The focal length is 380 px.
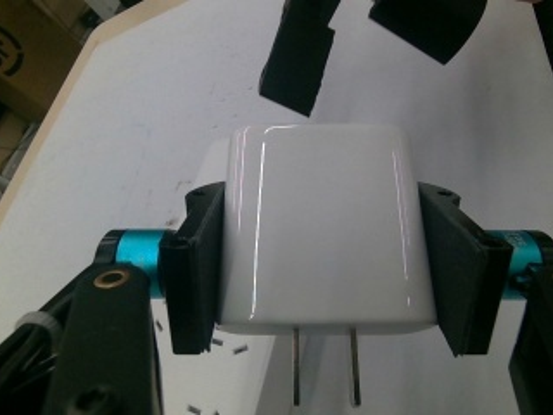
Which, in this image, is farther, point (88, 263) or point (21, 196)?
point (21, 196)

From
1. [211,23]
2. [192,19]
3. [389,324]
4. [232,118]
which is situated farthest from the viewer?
[192,19]

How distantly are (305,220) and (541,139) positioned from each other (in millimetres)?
161

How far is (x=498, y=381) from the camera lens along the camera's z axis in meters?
0.14

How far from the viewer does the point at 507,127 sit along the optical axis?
188 millimetres

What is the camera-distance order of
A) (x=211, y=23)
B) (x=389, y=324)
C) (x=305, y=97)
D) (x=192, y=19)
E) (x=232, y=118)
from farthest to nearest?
1. (x=192, y=19)
2. (x=211, y=23)
3. (x=232, y=118)
4. (x=305, y=97)
5. (x=389, y=324)

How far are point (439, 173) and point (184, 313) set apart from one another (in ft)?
0.55

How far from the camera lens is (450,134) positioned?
0.662 ft

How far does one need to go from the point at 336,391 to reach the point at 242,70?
26.4cm

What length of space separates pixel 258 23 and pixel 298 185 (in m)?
0.32

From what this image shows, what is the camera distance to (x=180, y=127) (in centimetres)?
33.2

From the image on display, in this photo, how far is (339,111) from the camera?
24.9 cm

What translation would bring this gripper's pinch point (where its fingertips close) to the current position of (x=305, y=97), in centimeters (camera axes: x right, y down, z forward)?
(0.0, -5.3, 4.3)

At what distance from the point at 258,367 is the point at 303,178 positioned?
109 millimetres

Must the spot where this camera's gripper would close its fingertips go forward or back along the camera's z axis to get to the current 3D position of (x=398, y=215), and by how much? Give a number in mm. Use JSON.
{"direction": "back", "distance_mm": 36}

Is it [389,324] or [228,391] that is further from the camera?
[228,391]

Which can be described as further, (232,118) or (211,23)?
(211,23)

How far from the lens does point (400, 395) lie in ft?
0.51

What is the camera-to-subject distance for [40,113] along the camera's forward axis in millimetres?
2337

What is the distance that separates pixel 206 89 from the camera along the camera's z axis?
1.123 feet

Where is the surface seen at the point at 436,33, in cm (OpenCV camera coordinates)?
(6.3, -6.8, 14.5)

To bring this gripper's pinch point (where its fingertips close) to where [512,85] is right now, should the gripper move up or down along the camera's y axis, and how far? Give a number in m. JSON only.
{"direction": "up", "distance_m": 0.073}

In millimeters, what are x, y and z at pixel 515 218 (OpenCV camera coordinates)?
(108, 5, 165)

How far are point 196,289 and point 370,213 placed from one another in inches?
1.50

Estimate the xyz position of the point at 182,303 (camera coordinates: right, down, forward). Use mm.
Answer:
(-16, 17, 66)

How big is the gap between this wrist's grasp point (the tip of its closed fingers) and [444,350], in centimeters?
8.9

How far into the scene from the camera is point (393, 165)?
3.26 inches
